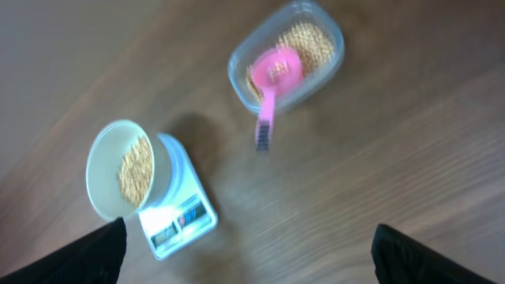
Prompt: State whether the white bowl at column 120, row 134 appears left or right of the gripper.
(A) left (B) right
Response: A

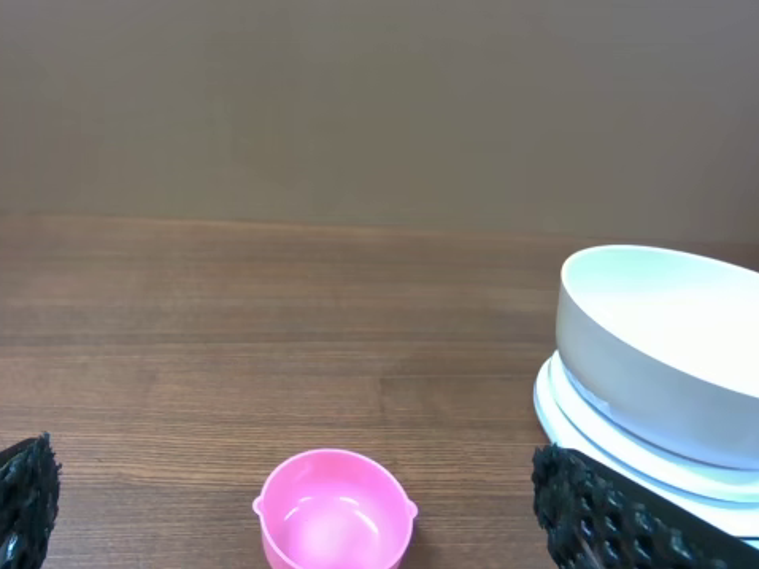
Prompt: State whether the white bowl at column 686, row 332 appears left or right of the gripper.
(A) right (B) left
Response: A

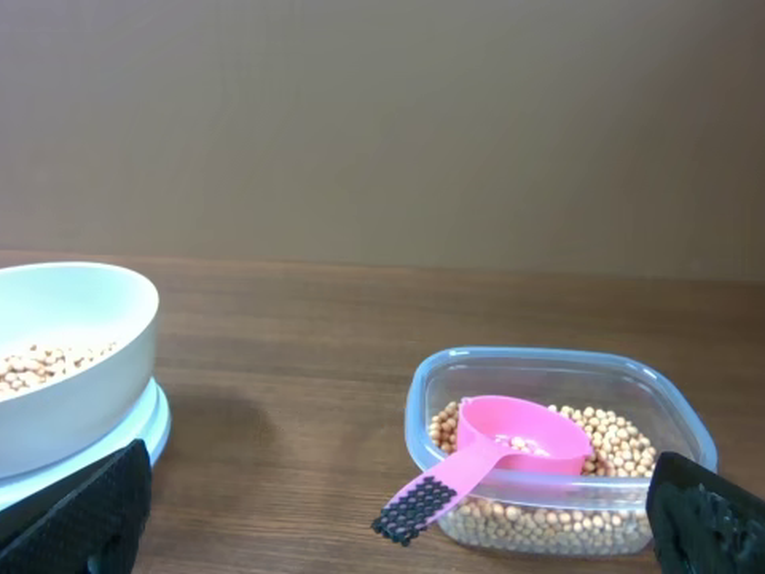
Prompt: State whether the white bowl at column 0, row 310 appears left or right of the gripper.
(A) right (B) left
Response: B

